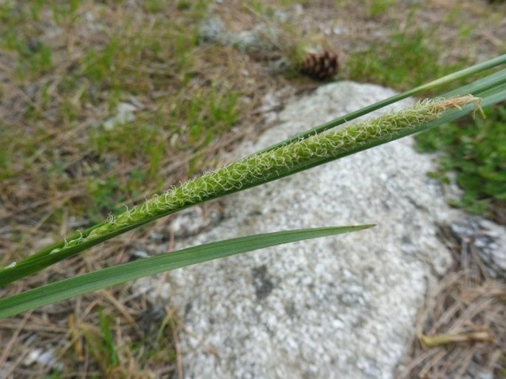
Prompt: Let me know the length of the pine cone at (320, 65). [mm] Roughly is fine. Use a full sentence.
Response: The estimated length of the pine cone at (320, 65) is 75 mm.

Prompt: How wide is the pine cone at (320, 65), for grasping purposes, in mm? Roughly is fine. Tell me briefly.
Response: For the pine cone at (320, 65), the width is 50 mm.

